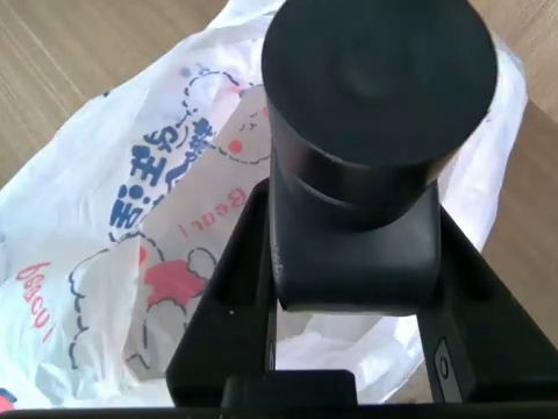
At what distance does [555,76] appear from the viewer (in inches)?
12.03

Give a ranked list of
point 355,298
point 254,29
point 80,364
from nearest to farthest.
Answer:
point 355,298, point 254,29, point 80,364

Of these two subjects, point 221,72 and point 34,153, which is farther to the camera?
point 34,153

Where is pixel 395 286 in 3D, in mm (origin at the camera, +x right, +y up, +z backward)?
(26, -17, -84)

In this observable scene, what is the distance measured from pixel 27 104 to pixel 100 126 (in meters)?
0.179

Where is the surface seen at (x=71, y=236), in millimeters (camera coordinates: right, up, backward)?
(-120, -16, -231)

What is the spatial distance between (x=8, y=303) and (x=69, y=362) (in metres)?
0.076

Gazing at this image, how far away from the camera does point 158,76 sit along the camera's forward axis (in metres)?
0.217

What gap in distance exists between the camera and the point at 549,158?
1.106ft

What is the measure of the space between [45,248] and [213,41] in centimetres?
14.7

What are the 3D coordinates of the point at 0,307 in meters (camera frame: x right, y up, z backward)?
(-0.148, -0.053, -0.214)

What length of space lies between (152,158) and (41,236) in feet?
0.276

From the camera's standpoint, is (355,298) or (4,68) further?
(4,68)

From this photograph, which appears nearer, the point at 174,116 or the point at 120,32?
the point at 174,116

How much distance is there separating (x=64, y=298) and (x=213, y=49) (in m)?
0.199

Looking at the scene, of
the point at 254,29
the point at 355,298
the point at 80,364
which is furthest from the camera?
the point at 80,364

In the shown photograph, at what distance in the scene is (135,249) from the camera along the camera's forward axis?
316 millimetres

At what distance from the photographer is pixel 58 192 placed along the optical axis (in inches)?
8.49

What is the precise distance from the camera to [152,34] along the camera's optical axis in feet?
1.194

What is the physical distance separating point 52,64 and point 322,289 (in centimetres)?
37.5

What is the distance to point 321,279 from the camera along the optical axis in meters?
0.085

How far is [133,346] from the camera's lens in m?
0.305

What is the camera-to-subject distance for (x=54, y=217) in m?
0.217
